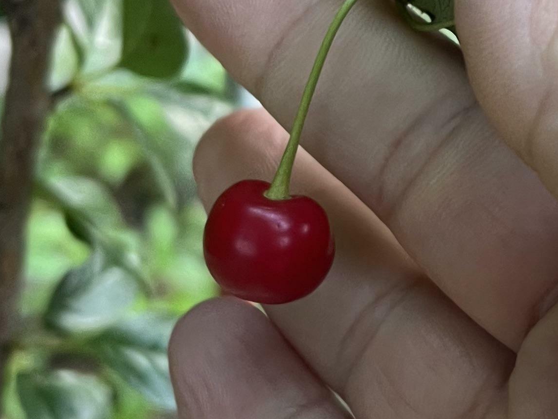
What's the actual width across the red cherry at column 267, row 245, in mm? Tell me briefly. Maybe 18 millimeters.
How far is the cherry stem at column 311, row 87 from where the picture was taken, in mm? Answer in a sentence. The camera is 249 millimeters from the cherry stem at column 311, row 87.
